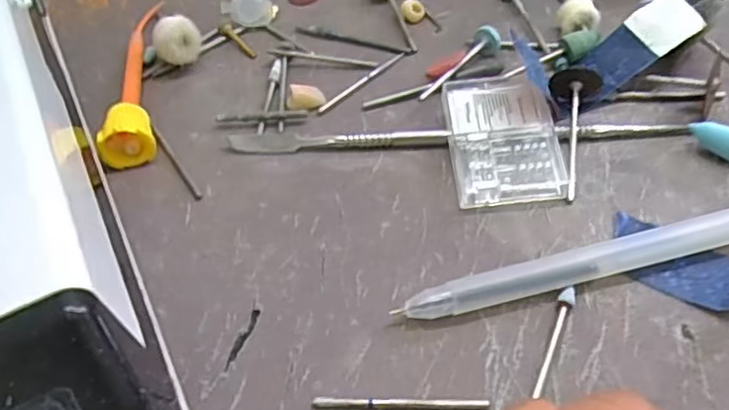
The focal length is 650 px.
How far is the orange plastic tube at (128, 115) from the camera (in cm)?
24.0
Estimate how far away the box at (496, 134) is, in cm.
21.1
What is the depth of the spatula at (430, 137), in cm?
21.6
